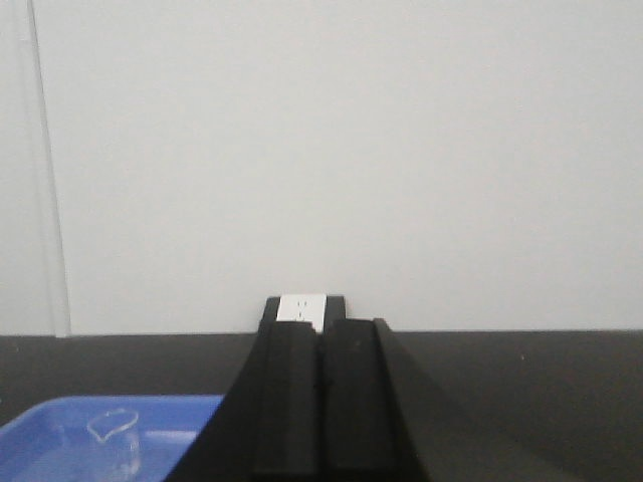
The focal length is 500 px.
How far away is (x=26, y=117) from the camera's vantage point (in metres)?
0.982

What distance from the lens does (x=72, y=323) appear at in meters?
1.008

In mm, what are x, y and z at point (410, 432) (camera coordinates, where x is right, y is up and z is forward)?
(13, -30, 72)

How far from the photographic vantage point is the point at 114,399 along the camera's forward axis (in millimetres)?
615

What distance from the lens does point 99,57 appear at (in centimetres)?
94.7

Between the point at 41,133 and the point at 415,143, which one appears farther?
the point at 41,133

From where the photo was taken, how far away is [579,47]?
0.814 m

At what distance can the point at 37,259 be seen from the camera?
1.009 metres

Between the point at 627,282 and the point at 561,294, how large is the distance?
0.105 metres

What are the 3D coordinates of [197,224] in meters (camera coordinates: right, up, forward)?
(-0.238, 0.001, 0.948)

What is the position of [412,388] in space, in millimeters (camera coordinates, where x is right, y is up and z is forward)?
(15, -28, 86)

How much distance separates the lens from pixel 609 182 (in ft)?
2.713

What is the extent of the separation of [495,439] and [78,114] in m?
1.051

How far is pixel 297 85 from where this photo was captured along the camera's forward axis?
2.928 feet

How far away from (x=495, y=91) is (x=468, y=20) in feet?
0.417

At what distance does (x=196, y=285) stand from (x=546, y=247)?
2.091ft

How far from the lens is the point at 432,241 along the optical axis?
881 mm

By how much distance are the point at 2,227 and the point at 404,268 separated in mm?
809

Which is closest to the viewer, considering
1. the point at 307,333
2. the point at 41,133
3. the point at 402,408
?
the point at 402,408

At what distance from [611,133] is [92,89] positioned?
927 mm

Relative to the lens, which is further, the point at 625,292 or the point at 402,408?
the point at 625,292

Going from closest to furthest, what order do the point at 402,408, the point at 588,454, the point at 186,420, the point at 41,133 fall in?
1. the point at 402,408
2. the point at 588,454
3. the point at 186,420
4. the point at 41,133

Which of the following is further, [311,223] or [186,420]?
[311,223]
